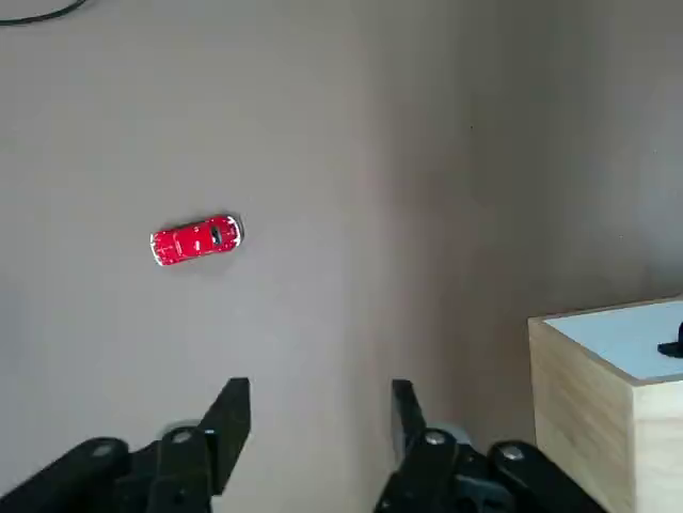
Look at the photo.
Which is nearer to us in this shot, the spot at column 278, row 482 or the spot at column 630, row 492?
The spot at column 630, row 492

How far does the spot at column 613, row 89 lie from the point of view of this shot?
Approximately 515 millimetres

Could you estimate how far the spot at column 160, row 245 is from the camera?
Approximately 525 millimetres

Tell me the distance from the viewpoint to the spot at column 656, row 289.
Approximately 556 millimetres

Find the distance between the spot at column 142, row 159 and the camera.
Approximately 531 millimetres

